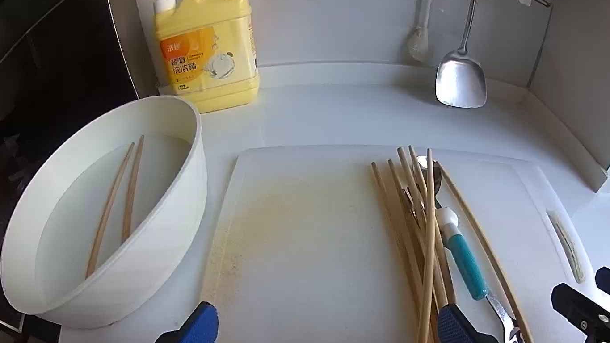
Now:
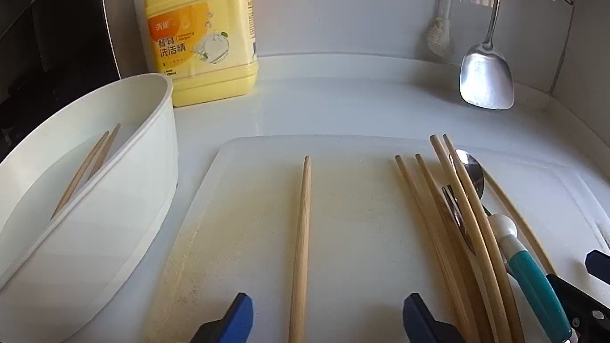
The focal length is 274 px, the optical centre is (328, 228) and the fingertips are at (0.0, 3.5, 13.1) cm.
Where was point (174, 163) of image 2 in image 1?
[204, 184]
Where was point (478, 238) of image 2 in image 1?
[425, 226]
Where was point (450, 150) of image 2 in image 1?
[412, 158]
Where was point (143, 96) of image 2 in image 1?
[166, 114]
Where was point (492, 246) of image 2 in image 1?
[434, 232]
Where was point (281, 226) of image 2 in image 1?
[291, 220]
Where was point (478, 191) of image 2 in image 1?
[435, 188]
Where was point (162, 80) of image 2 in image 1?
[187, 106]
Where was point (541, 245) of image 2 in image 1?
[482, 231]
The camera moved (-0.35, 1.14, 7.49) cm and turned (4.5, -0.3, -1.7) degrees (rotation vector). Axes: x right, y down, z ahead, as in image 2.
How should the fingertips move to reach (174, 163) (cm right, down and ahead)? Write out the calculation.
Same point in image 1: (204, 184)
Lens distortion: too large to triangulate
Depth by eye ~ 18.2 cm
Right of the camera ~ -11.7 cm
Down from the camera ~ -5.0 cm
Offset = (right, down, depth) - fingertips = (-11.7, -5.0, 18.2) - (0.0, 3.5, 13.1) = (-11.7, -8.5, 5.1) cm
Between the fingers? no
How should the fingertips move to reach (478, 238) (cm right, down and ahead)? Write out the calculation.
Same point in image 1: (425, 226)
Lens distortion: too large to triangulate
Depth by eye ~ 13.0 cm
Right of the camera ~ 8.0 cm
Down from the camera ~ 0.5 cm
Offset = (right, down, depth) - fingertips = (8.0, 0.5, 13.0) - (0.0, 3.5, 13.1) = (8.0, -3.0, -0.1) cm
Between the fingers? no
